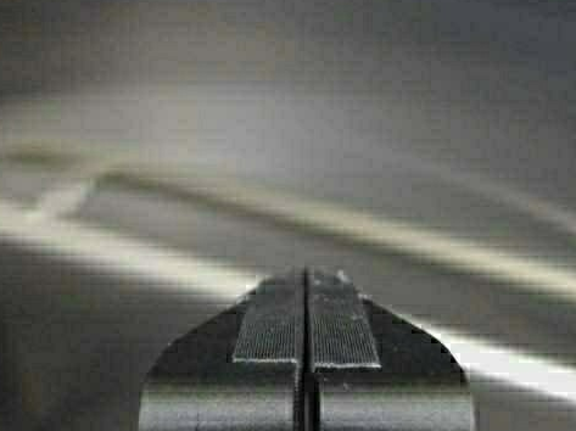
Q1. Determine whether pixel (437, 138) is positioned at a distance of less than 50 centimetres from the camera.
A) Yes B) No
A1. A

